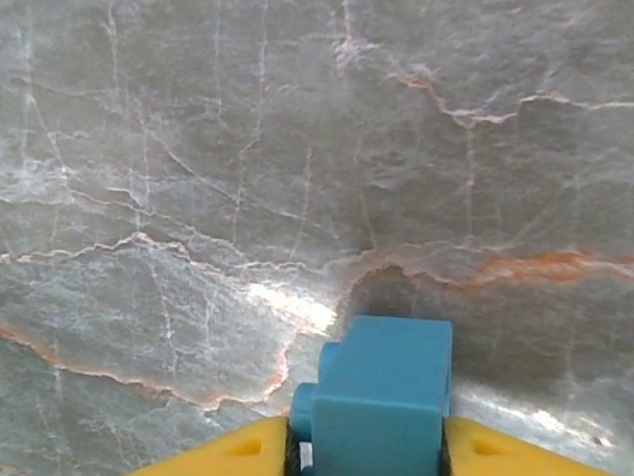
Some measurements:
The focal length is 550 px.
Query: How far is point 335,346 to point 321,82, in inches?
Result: 2.0 inches
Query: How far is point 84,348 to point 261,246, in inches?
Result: 2.2 inches
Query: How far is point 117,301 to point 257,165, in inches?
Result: 1.9 inches
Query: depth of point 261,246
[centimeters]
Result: 11.9 centimeters
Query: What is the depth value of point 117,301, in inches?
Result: 5.3 inches
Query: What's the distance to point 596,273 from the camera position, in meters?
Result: 0.098 meters
